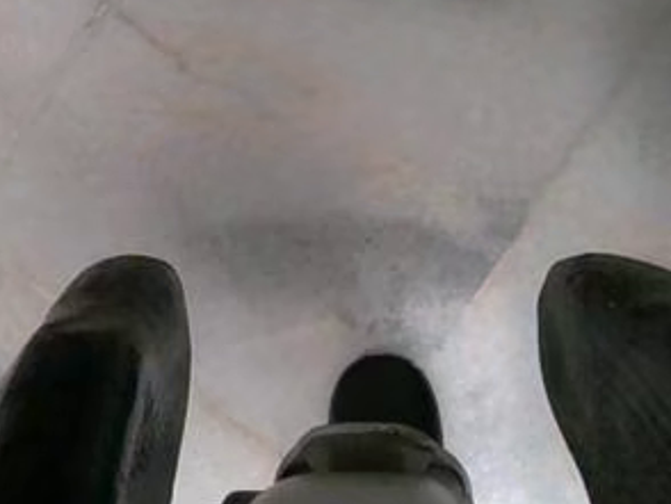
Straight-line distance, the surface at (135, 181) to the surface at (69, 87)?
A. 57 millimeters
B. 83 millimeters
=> B
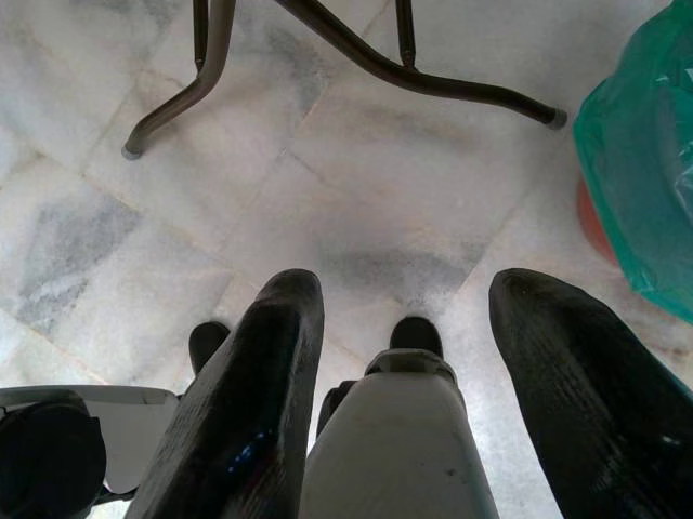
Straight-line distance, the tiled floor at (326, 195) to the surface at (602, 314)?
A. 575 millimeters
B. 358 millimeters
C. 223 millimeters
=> A
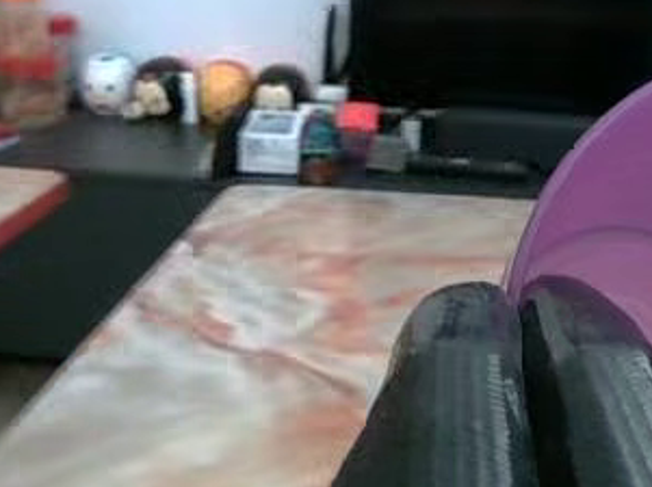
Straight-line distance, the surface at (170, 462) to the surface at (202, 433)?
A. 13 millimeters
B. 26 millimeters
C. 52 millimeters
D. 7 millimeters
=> B
